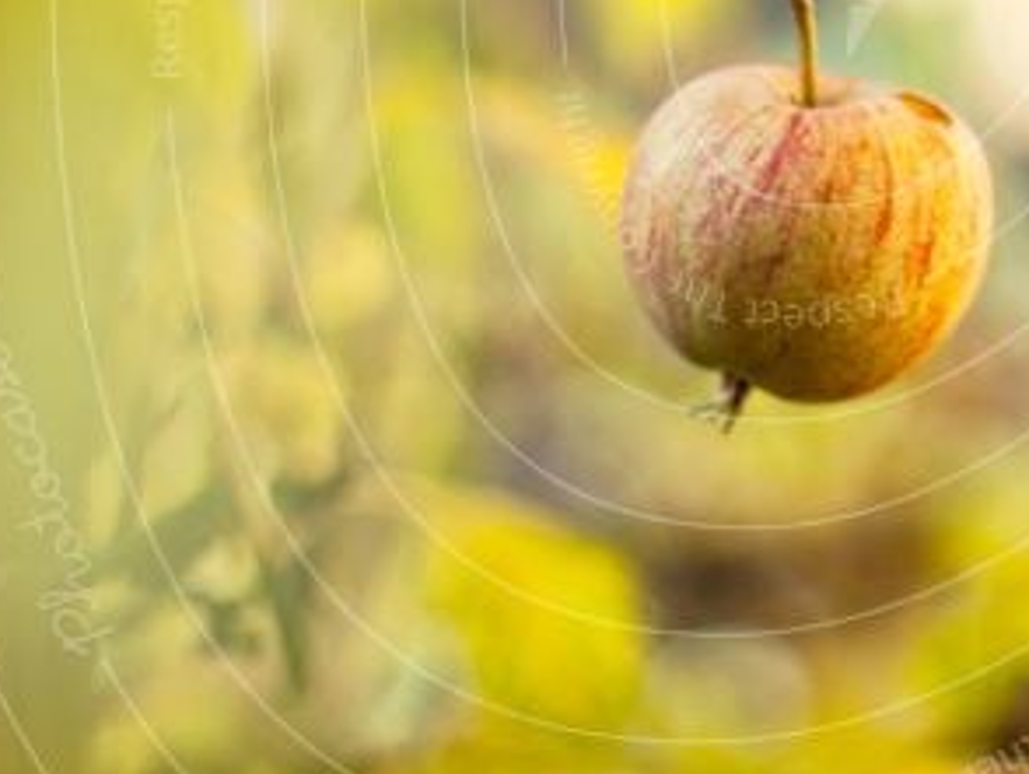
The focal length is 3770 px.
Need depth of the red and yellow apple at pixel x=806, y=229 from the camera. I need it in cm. I'd say 56.9 cm.
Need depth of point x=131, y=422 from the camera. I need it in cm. I'd say 68.4 cm.
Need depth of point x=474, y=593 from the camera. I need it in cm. I'd say 72.5 cm.
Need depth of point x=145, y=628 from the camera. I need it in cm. I'd say 68.3 cm.
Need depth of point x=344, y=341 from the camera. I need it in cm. I'd say 73.9 cm.
